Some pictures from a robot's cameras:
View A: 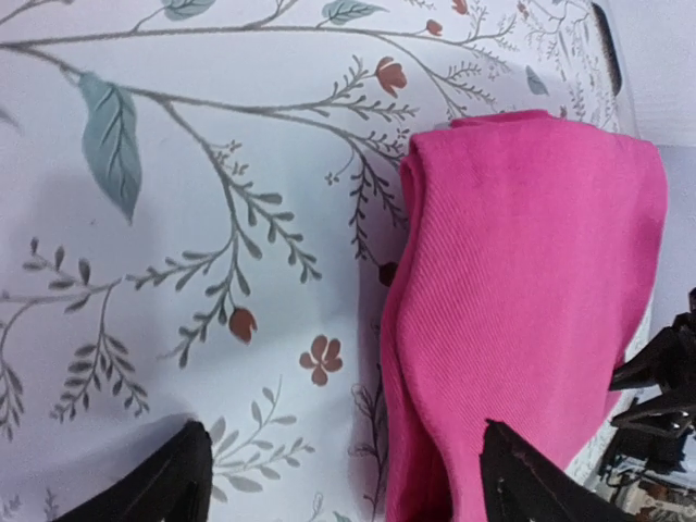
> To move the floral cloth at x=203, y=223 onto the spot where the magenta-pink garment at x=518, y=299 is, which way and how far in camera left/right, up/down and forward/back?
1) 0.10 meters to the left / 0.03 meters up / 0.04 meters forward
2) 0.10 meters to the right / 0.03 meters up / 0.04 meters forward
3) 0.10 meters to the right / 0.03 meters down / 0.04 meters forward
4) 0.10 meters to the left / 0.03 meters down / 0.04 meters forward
3
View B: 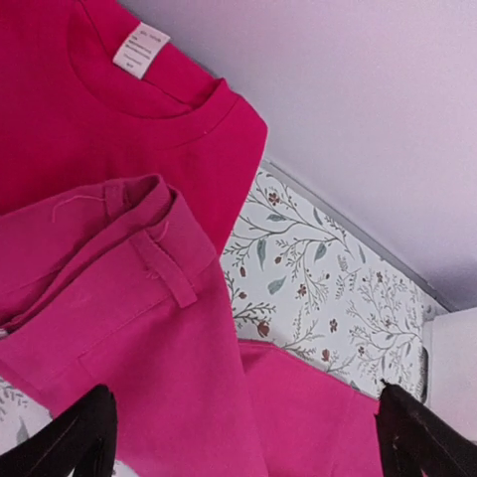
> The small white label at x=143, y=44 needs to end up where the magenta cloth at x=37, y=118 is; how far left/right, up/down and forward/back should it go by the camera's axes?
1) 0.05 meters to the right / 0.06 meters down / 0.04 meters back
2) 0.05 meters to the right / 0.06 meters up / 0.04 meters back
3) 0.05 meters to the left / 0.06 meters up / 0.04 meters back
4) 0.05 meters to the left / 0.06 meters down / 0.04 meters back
4
